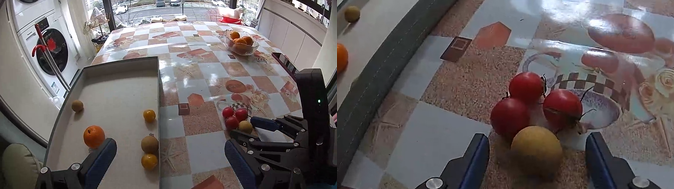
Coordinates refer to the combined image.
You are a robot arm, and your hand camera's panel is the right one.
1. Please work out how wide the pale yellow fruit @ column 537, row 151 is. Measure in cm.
3 centimeters
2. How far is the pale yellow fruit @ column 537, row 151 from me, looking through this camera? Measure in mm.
108 millimeters
